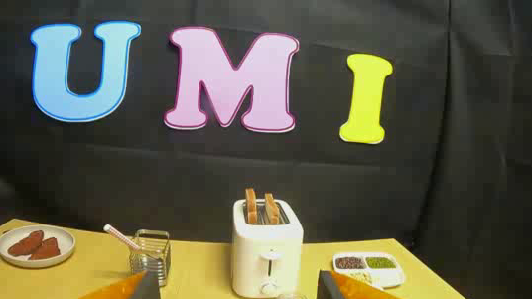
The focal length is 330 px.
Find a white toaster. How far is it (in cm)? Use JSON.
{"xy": [265, 242], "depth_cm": 53.9}
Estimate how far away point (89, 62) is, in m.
0.78
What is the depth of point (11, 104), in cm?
76.2
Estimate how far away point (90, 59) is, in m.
0.78
